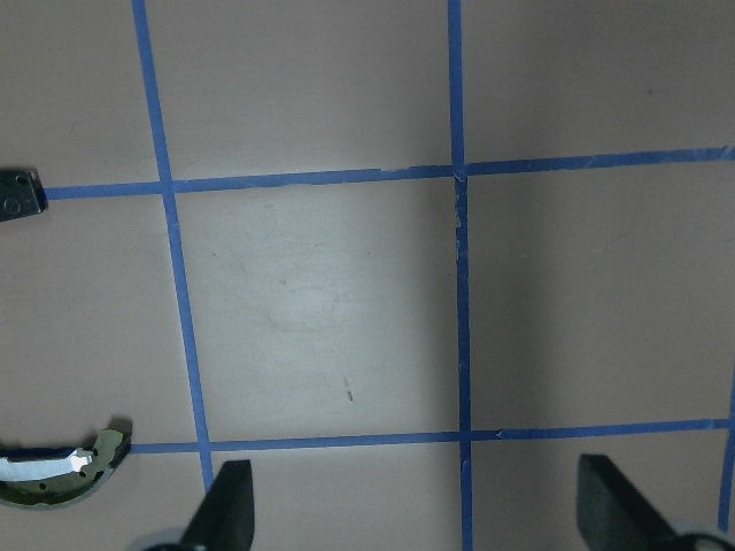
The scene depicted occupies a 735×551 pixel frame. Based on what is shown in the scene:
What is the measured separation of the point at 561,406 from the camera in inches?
18.81

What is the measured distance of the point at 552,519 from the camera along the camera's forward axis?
50.5 centimetres

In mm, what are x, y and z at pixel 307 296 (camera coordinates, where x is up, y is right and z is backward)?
(-16, -55, -459)

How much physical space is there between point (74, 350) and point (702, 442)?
573 mm

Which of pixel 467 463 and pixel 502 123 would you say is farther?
pixel 467 463

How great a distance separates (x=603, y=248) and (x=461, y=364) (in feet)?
0.507

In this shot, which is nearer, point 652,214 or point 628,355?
point 652,214

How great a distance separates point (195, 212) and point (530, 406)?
33.7 centimetres

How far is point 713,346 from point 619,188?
0.165 meters

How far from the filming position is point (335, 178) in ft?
1.427

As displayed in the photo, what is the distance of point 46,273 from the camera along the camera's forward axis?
1.505 ft

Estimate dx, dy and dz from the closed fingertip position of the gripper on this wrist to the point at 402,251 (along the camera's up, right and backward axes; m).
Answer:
(0.079, 0.014, -0.288)

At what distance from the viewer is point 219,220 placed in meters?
0.445

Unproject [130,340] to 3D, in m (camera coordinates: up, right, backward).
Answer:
(-0.056, -0.213, -0.471)

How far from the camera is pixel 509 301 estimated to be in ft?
1.495

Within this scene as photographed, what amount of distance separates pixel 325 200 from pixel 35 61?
0.253 m

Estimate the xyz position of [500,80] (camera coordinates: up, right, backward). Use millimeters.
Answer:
(153, 101, -415)

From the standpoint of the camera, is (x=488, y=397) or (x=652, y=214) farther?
(x=488, y=397)

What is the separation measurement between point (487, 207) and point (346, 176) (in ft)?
0.389

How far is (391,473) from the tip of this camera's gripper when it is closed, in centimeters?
35.9

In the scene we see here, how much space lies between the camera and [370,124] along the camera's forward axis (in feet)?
1.392

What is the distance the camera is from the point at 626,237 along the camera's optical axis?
1.446 ft

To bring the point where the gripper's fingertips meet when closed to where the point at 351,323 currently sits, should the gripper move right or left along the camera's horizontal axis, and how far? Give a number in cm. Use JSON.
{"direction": "left", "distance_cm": 2.9}

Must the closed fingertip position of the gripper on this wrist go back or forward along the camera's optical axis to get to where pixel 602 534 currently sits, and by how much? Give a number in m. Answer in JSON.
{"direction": "back", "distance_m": 0.030}

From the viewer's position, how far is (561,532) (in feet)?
1.666
